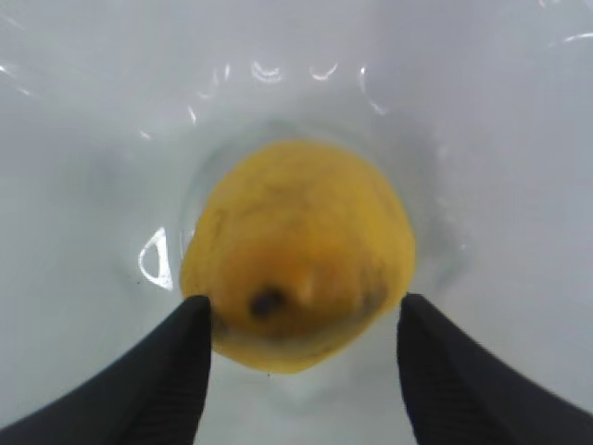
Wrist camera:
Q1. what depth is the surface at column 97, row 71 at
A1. 5.8 inches from the camera.

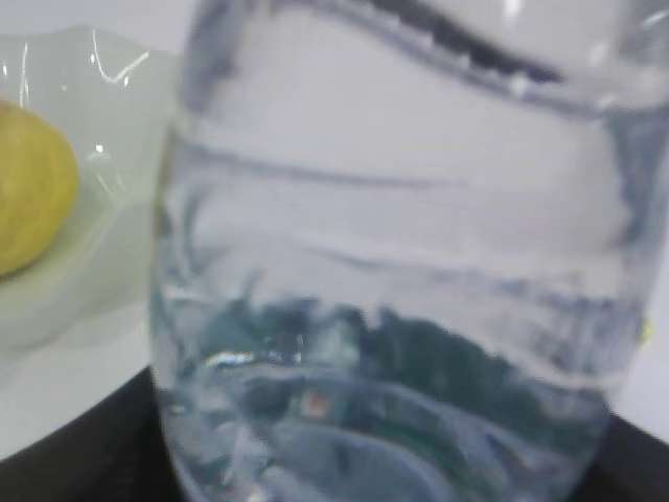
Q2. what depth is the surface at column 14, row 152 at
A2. 7.5 inches from the camera.

